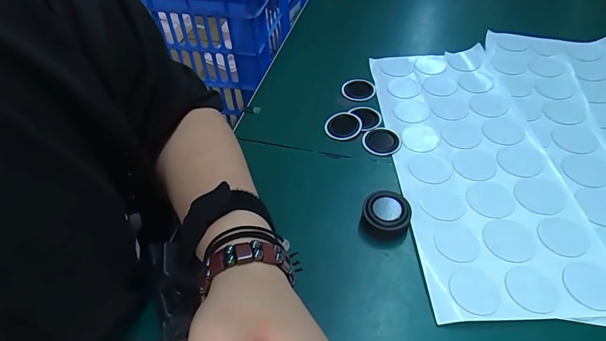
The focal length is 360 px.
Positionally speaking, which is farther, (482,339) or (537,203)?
(537,203)

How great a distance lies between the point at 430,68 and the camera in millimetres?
429

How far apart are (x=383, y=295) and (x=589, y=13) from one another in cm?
52.7

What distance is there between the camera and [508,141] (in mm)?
352

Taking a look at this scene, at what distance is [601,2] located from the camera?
0.507 metres

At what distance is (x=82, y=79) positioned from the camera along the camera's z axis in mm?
193

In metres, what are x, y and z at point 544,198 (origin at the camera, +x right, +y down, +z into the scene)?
(0.206, 0.023, 0.310)

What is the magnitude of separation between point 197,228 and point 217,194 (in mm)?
24

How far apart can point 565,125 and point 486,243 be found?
6.73 inches

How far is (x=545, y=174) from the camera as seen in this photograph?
32.7 centimetres

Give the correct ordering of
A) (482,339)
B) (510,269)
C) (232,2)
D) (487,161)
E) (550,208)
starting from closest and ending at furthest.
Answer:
(482,339) → (510,269) → (550,208) → (487,161) → (232,2)

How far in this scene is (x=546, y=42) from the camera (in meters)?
0.440

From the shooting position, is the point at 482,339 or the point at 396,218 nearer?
the point at 482,339

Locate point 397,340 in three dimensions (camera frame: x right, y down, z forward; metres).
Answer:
(0.065, 0.117, 0.252)

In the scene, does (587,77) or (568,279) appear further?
(587,77)

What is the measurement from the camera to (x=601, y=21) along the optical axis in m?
0.512

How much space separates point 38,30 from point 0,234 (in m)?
0.094

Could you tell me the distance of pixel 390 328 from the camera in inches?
10.14

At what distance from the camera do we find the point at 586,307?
251 mm

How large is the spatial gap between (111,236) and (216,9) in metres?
0.382

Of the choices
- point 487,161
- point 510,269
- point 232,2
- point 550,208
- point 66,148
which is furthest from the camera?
point 232,2

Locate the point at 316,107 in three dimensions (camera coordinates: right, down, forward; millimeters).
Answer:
(31, -144, 831)

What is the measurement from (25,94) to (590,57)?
1.725 ft
